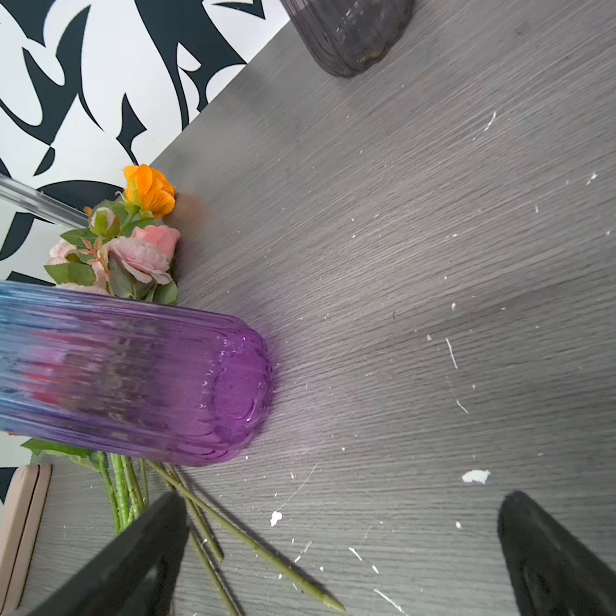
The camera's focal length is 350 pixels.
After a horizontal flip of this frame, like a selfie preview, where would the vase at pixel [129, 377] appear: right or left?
right

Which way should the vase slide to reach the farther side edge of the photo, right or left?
right

